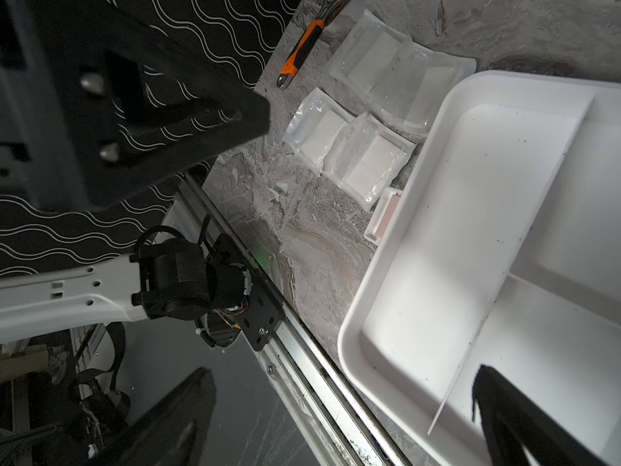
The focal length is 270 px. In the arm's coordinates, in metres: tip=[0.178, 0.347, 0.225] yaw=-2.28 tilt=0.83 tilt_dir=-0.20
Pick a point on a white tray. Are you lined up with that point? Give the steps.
White tray: at (606, 292)
Where the gripper would land if it went straight down: (424, 343)
Gap right in the image ≈ 0.105 m
Gap up in the image ≈ 0.033 m
Image right, in the arm's axes = (cos(yaw), sin(yaw)) = (cos(-2.28), sin(-2.28)) = (-0.651, -0.759)
Image up, in the arm's axes = (-sin(yaw), cos(yaw)) = (0.759, -0.651)
Move = gap right × image right + gap up × image up = 0.105 × (-0.651, -0.759) + 0.033 × (0.759, -0.651) = (-0.043, -0.101) m
Goal = tip + move = (0.178, 0.347) + (-0.043, -0.101) = (0.135, 0.246) m
Distance to move = √((-0.043)² + (-0.101)²) = 0.110 m
Lined up (within 0.02 m)? 0.110 ≥ 0.02, so no
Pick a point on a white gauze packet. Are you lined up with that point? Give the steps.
White gauze packet: at (321, 117)
Where the gripper would land if it went straight down: (424, 343)
Gap right in the image ≈ -0.159 m
Gap up in the image ≈ 0.282 m
Image right, in the arm's axes = (cos(yaw), sin(yaw)) = (cos(-2.28), sin(-2.28)) = (-0.651, -0.759)
Image up, in the arm's axes = (-sin(yaw), cos(yaw)) = (0.759, -0.651)
Move = gap right × image right + gap up × image up = -0.159 × (-0.651, -0.759) + 0.282 × (0.759, -0.651) = (0.318, -0.063) m
Goal = tip + move = (0.178, 0.347) + (0.318, -0.063) = (0.496, 0.284) m
Distance to move = √(0.318² + (-0.063)²) = 0.324 m
Lined up (within 0.02 m)? 0.324 ≥ 0.02, so no
